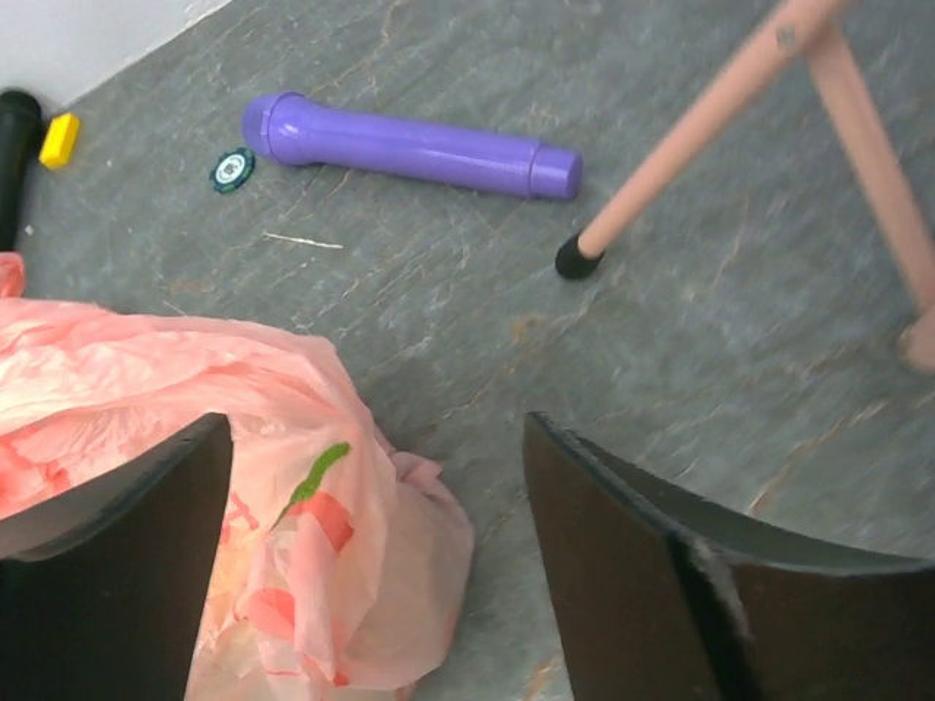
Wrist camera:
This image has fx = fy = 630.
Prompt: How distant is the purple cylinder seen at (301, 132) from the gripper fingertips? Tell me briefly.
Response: The fingertips are 307 millimeters from the purple cylinder.

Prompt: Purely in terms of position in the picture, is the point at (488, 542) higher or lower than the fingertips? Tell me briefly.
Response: In the picture, the point at (488, 542) appears lower than the fingertips.

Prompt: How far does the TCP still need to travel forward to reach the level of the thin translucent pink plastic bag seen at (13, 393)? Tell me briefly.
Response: Looks like 16 millimeters.

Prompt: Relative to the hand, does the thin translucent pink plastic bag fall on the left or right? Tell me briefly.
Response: Pretty sure it's left.

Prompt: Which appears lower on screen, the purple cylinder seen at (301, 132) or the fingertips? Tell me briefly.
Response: In the camera image, the fingertips appear lower than the purple cylinder seen at (301, 132).

